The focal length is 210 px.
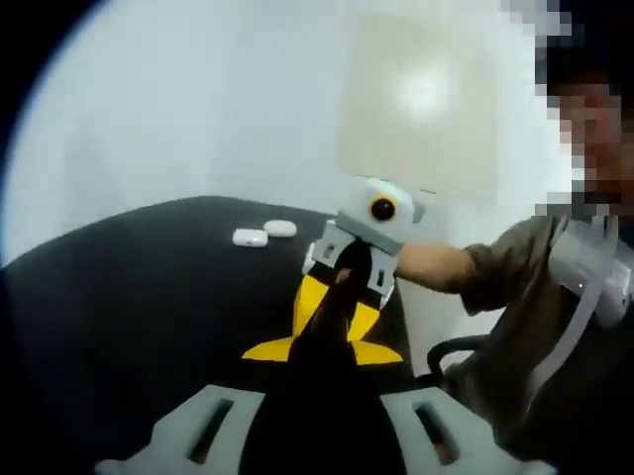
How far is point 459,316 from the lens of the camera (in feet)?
2.380

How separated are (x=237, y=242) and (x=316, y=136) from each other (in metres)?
0.510

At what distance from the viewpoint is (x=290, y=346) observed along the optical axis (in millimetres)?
99

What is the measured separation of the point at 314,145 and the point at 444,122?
0.468 metres

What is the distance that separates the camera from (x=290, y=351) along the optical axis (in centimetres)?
9.3

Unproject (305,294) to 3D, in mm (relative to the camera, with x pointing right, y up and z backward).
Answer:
(-14, -38, -154)

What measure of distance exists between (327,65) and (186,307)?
82.3 cm

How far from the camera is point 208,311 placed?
6.62 inches

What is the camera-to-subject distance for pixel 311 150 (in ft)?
2.212

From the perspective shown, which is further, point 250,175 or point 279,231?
point 250,175

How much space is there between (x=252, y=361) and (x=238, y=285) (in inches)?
6.19

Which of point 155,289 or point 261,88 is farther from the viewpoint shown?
point 261,88

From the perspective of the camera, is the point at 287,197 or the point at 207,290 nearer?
the point at 207,290

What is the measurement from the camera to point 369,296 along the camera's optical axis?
0.572 ft

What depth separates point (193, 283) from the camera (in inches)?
7.95

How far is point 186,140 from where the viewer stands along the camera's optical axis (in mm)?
566

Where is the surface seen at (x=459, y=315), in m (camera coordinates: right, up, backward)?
(0.577, -0.306, -0.725)
